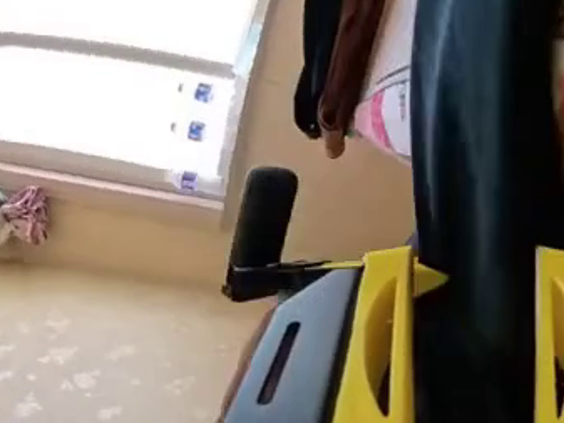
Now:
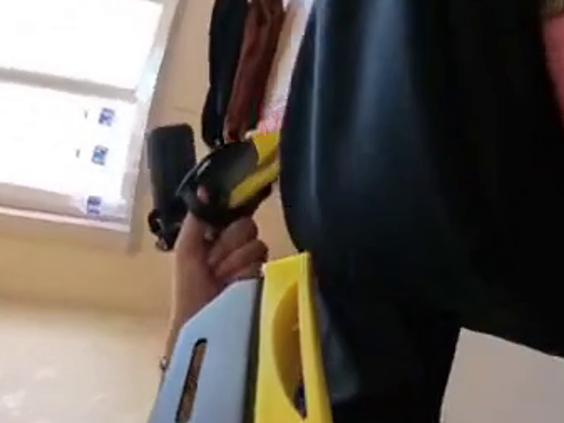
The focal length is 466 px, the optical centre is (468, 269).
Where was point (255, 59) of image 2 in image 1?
[355, 33]
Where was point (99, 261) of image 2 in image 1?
[191, 237]
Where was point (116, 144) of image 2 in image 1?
[213, 120]
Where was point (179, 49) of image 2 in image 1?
[279, 22]
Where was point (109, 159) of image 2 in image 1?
[205, 135]
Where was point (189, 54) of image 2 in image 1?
[287, 27]
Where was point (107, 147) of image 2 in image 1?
[204, 123]
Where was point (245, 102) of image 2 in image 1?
[343, 80]
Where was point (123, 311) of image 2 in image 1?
[214, 289]
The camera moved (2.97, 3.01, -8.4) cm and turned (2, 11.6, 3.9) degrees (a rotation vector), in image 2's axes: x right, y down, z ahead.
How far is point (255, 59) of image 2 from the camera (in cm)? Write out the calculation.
Same point in image 1: (355, 33)
Lens distortion: too large to triangulate
Depth ≈ 85.6 cm
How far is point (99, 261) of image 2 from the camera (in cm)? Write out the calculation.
Same point in image 1: (191, 237)
Lens distortion: too large to triangulate
Depth ≈ 158.8 cm
